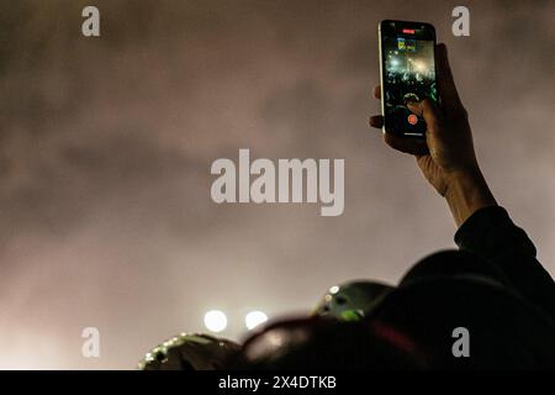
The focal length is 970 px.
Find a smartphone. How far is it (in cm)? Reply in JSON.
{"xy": [406, 74], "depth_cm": 122.7}
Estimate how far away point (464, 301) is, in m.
0.678
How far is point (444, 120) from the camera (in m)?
1.130
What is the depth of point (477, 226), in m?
0.879
